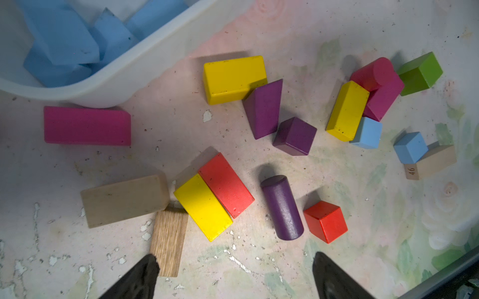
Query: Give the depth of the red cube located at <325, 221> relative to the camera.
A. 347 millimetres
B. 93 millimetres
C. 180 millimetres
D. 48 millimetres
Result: C.
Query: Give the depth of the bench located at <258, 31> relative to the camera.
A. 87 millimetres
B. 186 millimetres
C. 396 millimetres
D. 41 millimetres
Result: B.
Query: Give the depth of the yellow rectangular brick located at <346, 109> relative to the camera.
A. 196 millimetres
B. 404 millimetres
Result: A.
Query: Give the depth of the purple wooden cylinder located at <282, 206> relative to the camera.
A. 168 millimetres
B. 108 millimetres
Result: A.
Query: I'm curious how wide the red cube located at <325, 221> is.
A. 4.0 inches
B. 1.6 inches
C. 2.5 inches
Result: B.
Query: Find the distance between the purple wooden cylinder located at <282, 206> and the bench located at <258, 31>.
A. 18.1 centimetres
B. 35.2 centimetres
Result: A.
